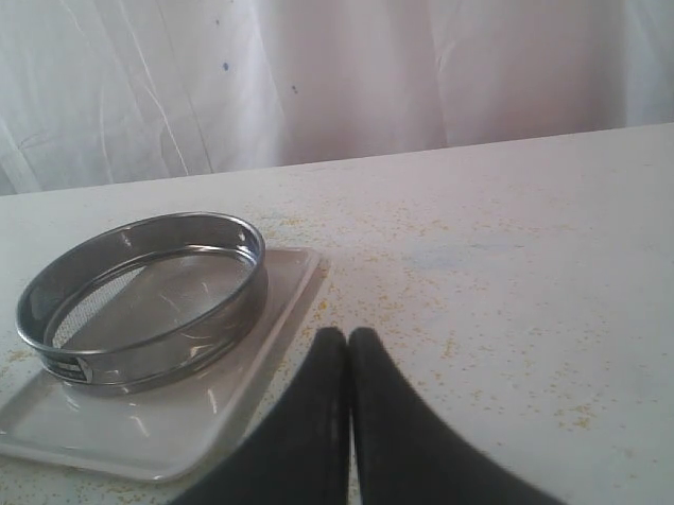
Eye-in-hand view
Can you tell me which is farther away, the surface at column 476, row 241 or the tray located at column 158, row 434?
The surface at column 476, row 241
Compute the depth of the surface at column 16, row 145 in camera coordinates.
36.2 inches
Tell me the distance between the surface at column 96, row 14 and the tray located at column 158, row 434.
27.2 inches
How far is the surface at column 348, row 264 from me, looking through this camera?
19.6 inches
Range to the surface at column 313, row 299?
18.1 inches
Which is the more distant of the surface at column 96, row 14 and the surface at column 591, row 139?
The surface at column 96, row 14
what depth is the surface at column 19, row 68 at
33.4 inches
